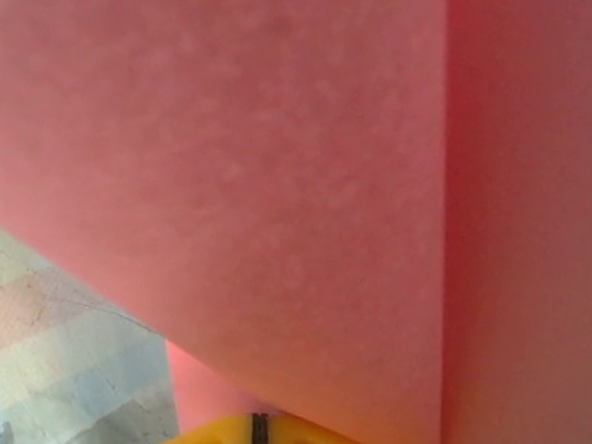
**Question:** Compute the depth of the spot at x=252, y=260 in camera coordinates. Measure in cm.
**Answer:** about 6.7 cm

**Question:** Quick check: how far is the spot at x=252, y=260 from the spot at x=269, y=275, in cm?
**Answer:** about 0.3 cm

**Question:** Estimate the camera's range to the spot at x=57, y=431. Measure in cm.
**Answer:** about 21.9 cm

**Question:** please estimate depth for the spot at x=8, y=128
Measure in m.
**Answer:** about 0.061 m

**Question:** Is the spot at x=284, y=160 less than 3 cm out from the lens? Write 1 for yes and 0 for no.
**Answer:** 0

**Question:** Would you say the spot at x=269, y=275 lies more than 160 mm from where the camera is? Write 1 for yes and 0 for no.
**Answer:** 0

